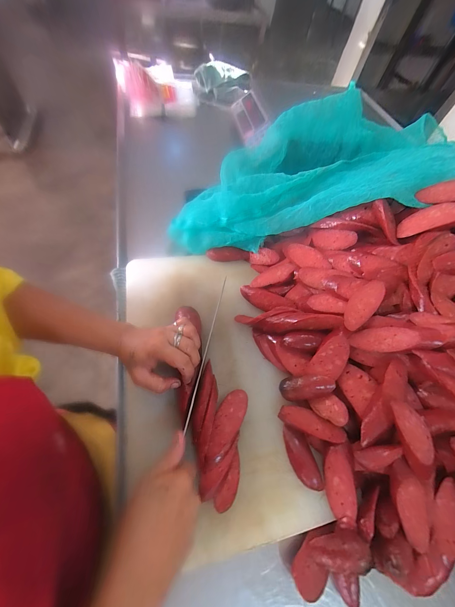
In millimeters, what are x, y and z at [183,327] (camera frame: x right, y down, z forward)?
(-60, 32, 326)

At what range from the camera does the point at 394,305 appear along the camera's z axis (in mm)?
358

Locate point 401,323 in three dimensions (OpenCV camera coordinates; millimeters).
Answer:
(241, 27, 331)

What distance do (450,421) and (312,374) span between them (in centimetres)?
17.0

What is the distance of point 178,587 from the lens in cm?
27.4

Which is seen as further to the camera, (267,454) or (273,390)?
(273,390)

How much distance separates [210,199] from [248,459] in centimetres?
42.9

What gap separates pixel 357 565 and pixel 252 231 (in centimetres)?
47.2

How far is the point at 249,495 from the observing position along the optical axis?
0.299 meters

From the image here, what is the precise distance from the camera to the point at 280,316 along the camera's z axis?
381mm

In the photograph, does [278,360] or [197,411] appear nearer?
[197,411]

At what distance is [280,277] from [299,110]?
1.721ft

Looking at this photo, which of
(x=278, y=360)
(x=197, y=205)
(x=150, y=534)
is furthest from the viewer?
(x=197, y=205)

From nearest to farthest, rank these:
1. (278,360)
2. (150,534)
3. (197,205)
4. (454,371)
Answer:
(150,534)
(454,371)
(278,360)
(197,205)

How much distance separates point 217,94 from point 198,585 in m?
1.351

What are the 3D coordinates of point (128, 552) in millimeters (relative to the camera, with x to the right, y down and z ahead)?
(-84, 211, 203)

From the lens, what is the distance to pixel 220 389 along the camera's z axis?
353mm

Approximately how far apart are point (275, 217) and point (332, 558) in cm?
48.4

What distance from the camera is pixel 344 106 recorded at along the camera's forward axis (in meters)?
0.703

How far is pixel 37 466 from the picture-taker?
0.176 metres

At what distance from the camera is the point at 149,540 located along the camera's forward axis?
20.9 cm

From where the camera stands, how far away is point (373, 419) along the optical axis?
307 mm
